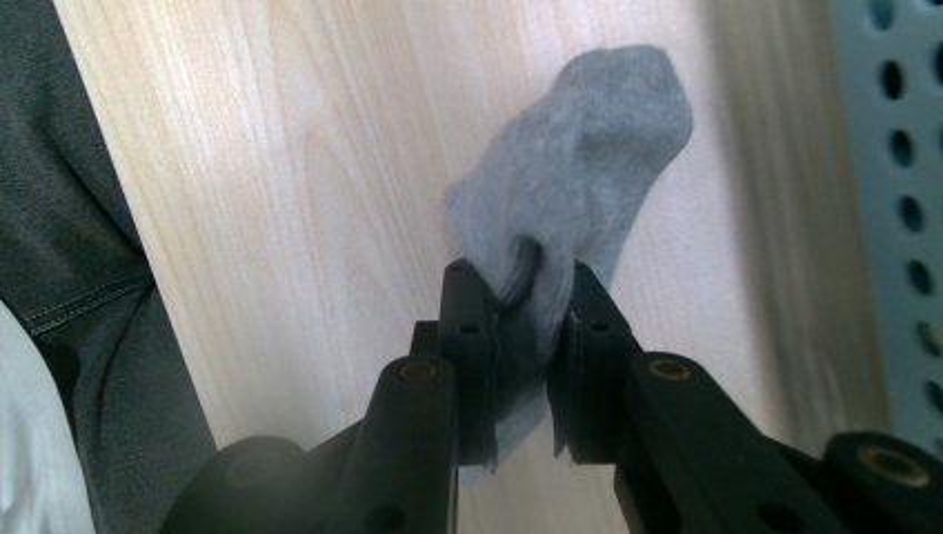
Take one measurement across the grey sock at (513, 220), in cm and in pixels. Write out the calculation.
Physical size ~ 5.3 cm
Opposite edges: (451, 187), (612, 272)
Apparent size = sqrt((612 - 451)**2 + (272 - 187)**2) = 182 px
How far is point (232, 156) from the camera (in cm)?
15.1
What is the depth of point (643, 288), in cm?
14.2
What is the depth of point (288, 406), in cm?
16.4
